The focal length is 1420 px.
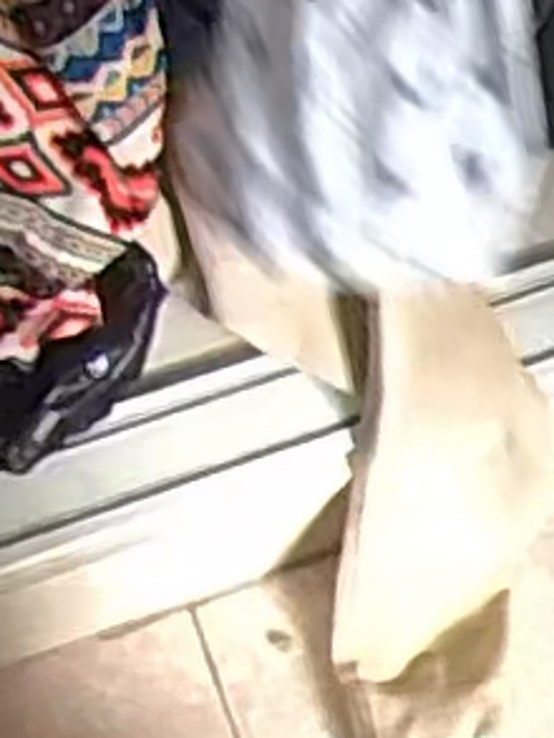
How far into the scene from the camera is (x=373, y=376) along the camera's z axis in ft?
2.454

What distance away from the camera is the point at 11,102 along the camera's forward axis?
0.601 m

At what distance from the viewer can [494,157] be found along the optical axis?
584mm

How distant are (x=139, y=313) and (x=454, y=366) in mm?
172

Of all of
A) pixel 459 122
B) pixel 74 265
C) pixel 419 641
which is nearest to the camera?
pixel 459 122

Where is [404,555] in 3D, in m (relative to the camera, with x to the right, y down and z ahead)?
(0.070, 0.102, 0.790)

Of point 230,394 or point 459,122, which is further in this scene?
point 230,394

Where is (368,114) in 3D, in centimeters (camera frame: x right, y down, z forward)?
(3.7, -10.1, 56.0)

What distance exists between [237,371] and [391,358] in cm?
8.4

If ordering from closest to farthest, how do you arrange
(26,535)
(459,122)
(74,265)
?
(459,122) < (74,265) < (26,535)

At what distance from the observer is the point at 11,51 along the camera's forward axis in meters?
0.596

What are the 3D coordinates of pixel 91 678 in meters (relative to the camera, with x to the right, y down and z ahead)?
(-0.105, 0.175, 0.818)

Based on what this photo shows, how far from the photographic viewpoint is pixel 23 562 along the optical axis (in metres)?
0.721

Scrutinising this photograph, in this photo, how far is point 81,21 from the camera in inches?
23.00

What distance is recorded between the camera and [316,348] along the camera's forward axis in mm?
736

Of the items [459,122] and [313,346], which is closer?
[459,122]

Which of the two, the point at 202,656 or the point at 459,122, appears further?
the point at 202,656

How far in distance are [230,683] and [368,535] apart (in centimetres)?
12.8

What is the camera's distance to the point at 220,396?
0.764 meters

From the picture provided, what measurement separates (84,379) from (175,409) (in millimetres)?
66

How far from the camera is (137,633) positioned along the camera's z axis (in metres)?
0.830

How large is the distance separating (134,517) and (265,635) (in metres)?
0.151

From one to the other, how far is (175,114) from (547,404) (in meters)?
0.282
